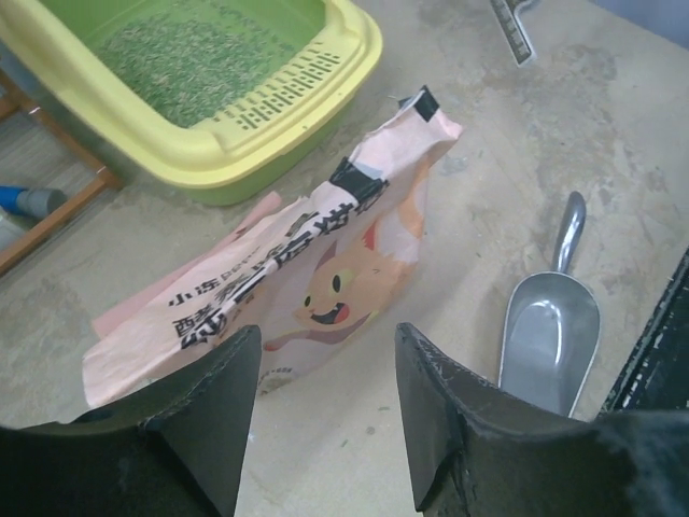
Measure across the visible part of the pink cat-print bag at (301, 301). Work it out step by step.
Actual size ≈ 11.5 cm
Edges: (248, 229), (336, 348)
Size in pixels = √((336 - 248)² + (348 - 229)²) = 148 px
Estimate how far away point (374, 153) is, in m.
0.258
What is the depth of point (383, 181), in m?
0.252
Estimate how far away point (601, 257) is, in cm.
42.6
